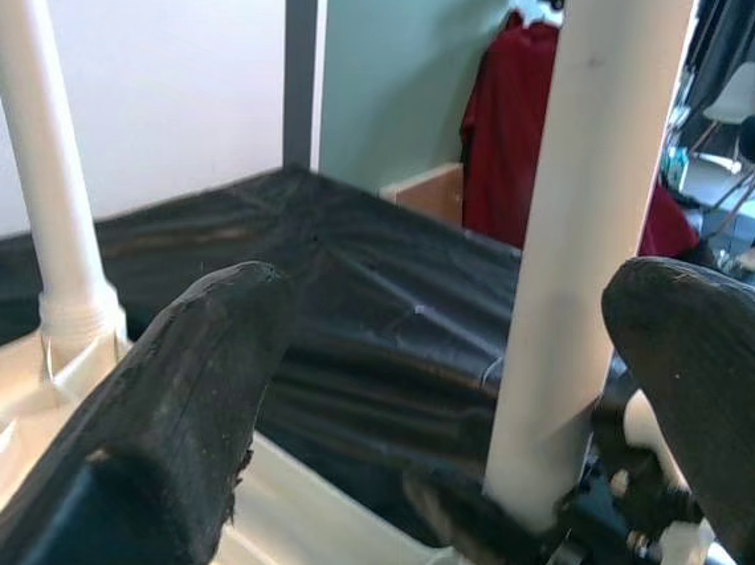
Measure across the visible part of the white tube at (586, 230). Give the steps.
True size ~ 3.8 cm
Edge pixels: (530, 219), (637, 240)
Size in pixels = sqrt((637 - 530)**2 + (240 - 219)**2) = 109 px
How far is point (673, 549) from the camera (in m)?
0.20
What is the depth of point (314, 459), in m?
0.37
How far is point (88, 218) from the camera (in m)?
0.40
